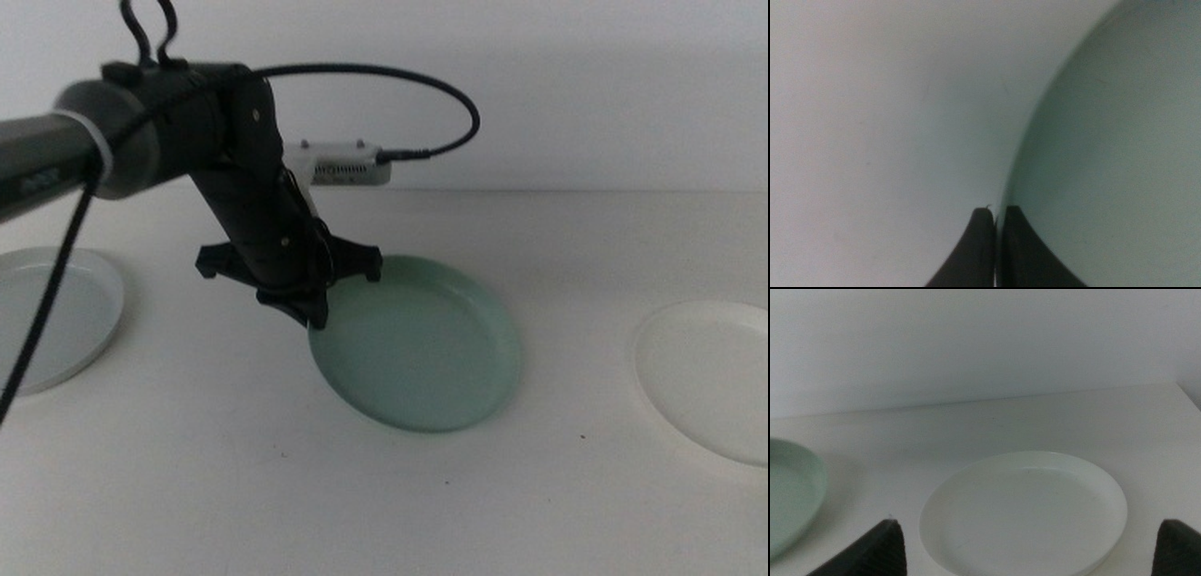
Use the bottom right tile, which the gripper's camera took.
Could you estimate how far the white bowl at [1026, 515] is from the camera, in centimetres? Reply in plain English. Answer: The z-distance from the camera to the white bowl at [1026, 515] is 37.9 centimetres.
